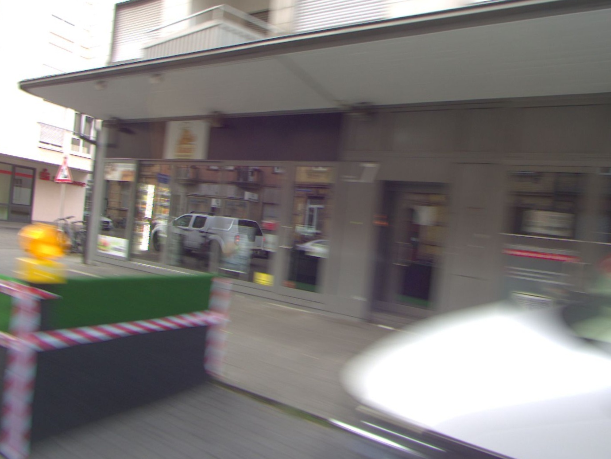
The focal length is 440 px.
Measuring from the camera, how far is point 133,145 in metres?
10.3

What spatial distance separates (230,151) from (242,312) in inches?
128

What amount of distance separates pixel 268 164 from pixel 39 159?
19.2 meters

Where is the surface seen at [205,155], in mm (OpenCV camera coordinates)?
(-2072, -1433, 9060)

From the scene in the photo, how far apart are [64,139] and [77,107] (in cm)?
1538

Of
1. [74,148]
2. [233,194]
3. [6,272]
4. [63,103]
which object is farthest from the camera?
[74,148]

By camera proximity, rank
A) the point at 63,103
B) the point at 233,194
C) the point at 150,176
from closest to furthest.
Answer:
the point at 63,103 < the point at 150,176 < the point at 233,194

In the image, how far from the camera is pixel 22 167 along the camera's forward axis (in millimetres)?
24208

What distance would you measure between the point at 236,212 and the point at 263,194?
1140 millimetres

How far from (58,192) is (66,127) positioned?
420 centimetres

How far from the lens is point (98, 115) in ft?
34.3

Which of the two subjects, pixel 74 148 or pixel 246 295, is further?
pixel 74 148

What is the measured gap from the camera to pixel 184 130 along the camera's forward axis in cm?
948

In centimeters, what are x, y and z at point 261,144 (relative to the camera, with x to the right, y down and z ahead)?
(-84, -153, 829)

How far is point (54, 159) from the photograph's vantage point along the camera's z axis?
2312 centimetres

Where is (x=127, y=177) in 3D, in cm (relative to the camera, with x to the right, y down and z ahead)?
(-420, -116, 1043)

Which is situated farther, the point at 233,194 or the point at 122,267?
the point at 233,194

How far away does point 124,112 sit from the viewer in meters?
9.84

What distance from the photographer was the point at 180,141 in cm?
950

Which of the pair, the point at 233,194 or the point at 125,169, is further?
the point at 233,194

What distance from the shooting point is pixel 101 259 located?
35.4 ft

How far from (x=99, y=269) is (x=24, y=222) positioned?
17.6 meters

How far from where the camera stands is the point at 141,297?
7.59 meters
